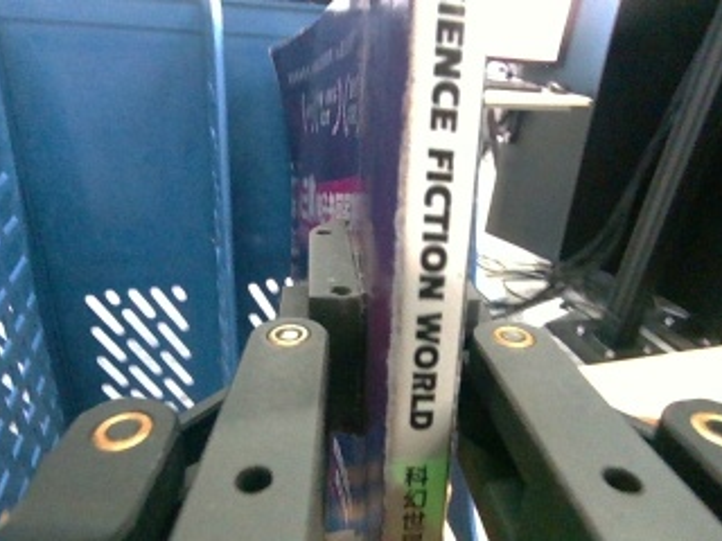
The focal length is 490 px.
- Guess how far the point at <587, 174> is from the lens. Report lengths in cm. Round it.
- About 157 centimetres.
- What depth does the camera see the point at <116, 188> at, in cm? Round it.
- It's roughly 22 centimetres from the lens.
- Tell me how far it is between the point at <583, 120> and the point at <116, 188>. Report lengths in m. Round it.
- approx 1.59 metres
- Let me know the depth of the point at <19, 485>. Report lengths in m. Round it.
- Around 0.18 metres.
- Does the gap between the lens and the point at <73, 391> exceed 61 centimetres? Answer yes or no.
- No
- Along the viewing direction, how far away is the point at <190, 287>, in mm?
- Looks like 255 millimetres.
